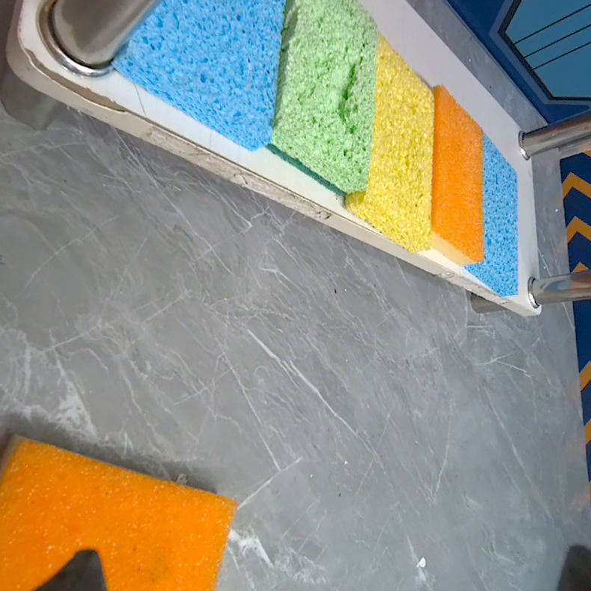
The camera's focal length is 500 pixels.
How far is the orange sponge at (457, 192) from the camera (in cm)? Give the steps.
Actual size ≈ 12.0 cm
Edges: (457, 104), (457, 263)
Apparent size = 263 - 104 = 159 px
Depth = focal length · actual size / apparent size = 500 · 12.0 / 159 = 37.7 cm
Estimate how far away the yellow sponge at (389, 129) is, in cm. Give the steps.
Actual size ≈ 12.5 cm
Edges: (387, 236), (392, 49)
Apparent size = √((392 - 387)² + (236 - 49)²) = 187 px
Depth = focal length · actual size / apparent size = 500 · 12.5 / 187 = 33.4 cm
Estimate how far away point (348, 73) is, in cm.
30.1
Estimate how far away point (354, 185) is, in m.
0.292
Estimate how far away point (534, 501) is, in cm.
61.2
